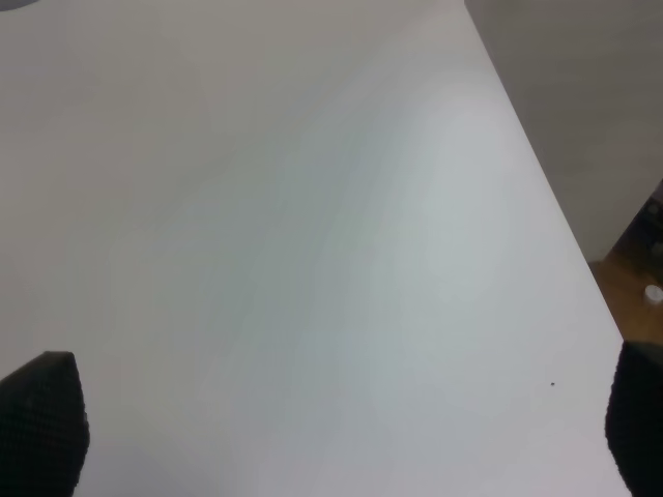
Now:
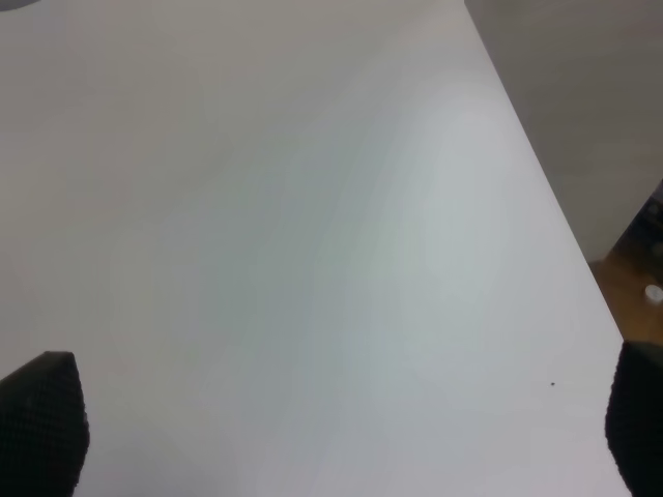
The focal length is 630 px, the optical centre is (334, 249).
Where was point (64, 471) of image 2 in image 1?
on the gripper
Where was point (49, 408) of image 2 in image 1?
on the gripper
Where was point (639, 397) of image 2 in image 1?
on the gripper
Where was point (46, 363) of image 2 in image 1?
on the gripper
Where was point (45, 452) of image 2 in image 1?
on the gripper
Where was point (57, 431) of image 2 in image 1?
on the gripper
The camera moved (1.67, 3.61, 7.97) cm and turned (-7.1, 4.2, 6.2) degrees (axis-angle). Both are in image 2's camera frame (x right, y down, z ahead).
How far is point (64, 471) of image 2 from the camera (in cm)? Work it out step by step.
In image 1: it moves with the camera, so can't triangulate
Depth: about 11.2 cm
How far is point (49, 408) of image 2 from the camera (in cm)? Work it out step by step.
In image 1: it moves with the camera, so can't triangulate
Depth: about 10.5 cm
